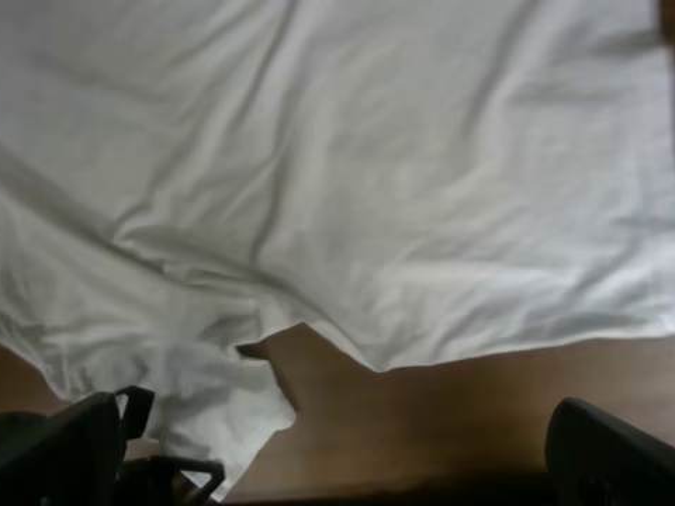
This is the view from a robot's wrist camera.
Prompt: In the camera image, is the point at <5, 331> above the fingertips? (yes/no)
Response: Yes.

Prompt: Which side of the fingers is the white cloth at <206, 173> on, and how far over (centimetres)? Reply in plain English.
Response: Measured left/right from the fingertips, the white cloth at <206, 173> sits 10.4 cm to the left.

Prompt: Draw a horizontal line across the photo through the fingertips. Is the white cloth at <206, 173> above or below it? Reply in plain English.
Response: The white cloth at <206, 173> appears above the fingertips in the photo.

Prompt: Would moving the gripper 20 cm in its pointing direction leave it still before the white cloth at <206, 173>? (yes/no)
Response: Yes

